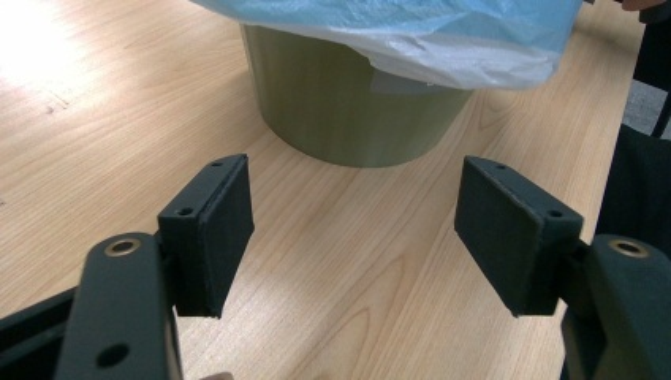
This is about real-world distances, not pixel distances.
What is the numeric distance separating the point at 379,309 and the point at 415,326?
0.069ft

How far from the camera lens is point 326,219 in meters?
0.216

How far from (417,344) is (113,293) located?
0.515 feet

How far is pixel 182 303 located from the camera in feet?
0.263

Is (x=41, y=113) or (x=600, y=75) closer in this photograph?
(x=41, y=113)

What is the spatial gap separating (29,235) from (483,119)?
0.322 meters

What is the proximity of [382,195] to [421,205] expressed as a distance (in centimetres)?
2.7

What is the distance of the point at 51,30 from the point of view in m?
0.298

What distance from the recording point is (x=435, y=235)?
21.7cm

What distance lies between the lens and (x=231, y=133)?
249mm

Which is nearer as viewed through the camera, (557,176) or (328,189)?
(328,189)

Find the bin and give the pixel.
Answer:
(356, 103)

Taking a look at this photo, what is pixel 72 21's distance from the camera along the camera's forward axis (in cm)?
31.0

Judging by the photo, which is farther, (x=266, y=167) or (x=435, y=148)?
(x=435, y=148)

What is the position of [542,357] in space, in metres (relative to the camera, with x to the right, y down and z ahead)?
(0.110, 0.089, 0.180)

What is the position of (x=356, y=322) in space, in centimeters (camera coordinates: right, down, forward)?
(1.2, 7.0, 18.1)

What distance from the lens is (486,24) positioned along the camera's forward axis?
0.142 meters

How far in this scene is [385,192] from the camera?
0.232 meters
